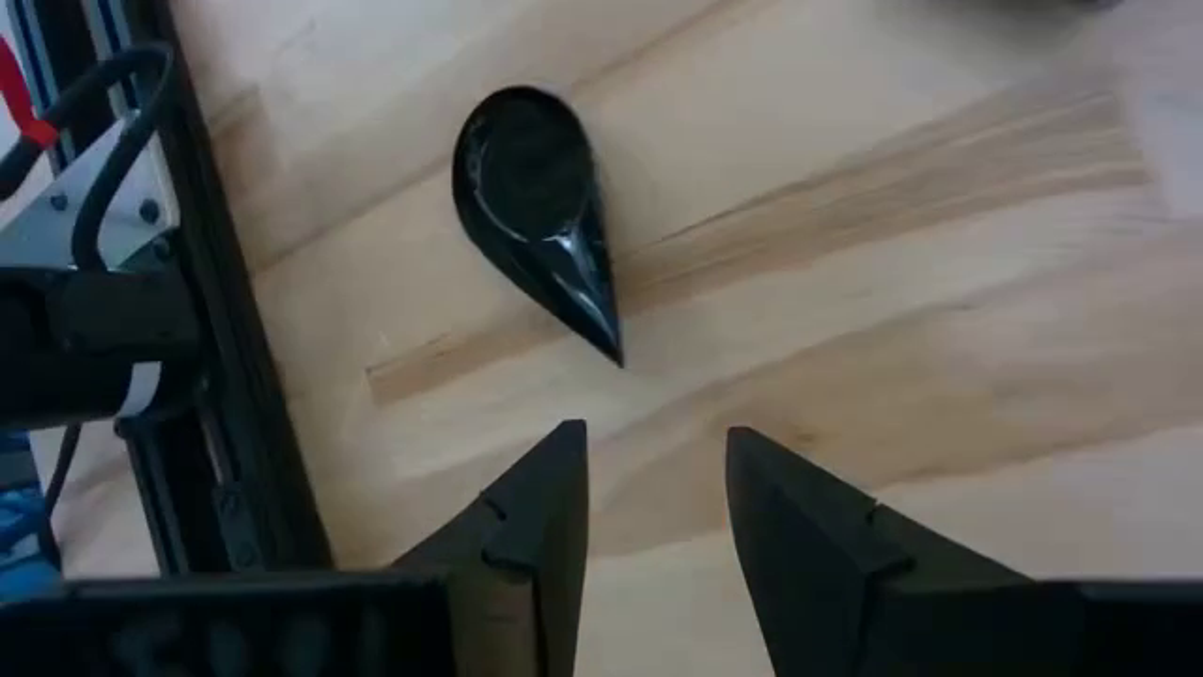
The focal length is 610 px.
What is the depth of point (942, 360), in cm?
15.3
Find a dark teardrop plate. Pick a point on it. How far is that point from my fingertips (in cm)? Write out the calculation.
Where the fingertips would meet: at (663, 450), depth ~ 11.0 cm
Dark teardrop plate: at (523, 179), depth ~ 18.5 cm
Ahead = object depth - fingertip depth = 18.5 - 11.0 = 7.5 cm
Right of the fingertips ~ -3.5 cm
Down from the fingertips ~ -6.9 cm
Distance = sqrt(ahead**2 + right**2 + down**2) = sqrt(7.5**2 + (-3.5)**2 + (-6.9)**2) = 10.8 cm
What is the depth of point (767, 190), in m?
0.17
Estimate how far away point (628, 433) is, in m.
0.19
